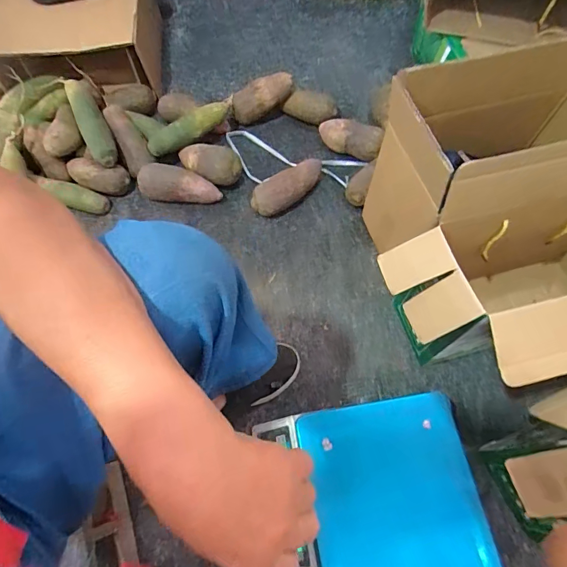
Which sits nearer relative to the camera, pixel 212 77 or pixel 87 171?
pixel 87 171

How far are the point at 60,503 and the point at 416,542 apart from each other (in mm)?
437

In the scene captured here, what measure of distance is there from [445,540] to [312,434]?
0.700 ft

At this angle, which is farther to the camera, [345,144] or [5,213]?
[345,144]

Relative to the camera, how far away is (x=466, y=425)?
2.227 ft

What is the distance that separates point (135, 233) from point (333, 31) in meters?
1.05

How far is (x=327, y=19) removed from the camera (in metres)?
1.10

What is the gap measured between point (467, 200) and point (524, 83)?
280 mm

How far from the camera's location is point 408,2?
1063 mm

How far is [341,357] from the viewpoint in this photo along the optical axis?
711mm

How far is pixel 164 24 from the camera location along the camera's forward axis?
1.04 metres

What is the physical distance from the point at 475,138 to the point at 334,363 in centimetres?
47.7

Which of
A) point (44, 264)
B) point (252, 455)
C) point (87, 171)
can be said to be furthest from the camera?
point (87, 171)

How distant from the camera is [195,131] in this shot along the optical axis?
86.5 cm

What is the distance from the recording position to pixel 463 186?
482mm

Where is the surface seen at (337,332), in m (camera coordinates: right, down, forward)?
(0.099, 0.090, 0.730)

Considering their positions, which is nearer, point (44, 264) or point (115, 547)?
point (44, 264)

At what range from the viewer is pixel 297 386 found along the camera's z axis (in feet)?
2.32

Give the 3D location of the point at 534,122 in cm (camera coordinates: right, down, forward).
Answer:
(44.5, -28.6, 70.4)

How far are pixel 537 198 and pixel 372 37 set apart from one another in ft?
2.71

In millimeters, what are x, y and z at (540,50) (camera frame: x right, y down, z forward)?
(374, -339, 576)

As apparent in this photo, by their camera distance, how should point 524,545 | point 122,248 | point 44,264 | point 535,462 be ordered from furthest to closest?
point 524,545 → point 535,462 → point 122,248 → point 44,264

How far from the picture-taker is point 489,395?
26.93 inches
